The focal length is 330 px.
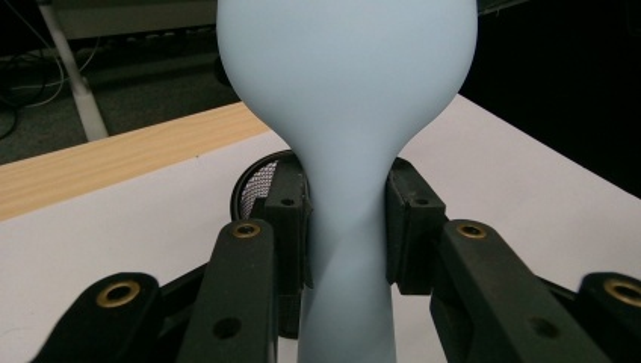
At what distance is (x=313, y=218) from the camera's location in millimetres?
93

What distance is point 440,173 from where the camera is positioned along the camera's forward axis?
37.1 centimetres

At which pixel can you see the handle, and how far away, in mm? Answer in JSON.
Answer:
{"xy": [343, 250], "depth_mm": 91}

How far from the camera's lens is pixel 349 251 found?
0.09 metres

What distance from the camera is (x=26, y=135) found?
1224 millimetres

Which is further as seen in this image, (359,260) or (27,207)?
(27,207)

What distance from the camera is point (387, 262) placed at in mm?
94

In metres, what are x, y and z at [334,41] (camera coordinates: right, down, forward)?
(0.003, -0.032, 0.074)

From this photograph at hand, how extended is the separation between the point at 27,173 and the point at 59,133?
118.7 centimetres

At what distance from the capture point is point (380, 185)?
0.09 meters

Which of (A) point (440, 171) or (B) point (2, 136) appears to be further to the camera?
(B) point (2, 136)

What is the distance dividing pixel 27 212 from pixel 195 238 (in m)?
0.16

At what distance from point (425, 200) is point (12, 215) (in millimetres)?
361

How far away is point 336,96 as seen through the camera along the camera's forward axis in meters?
0.08

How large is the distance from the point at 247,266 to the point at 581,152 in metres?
0.62

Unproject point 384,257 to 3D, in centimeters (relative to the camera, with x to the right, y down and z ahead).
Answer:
(1.9, 2.2, 9.5)

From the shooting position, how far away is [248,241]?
69 mm

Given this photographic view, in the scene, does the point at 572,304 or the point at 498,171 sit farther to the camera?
the point at 498,171
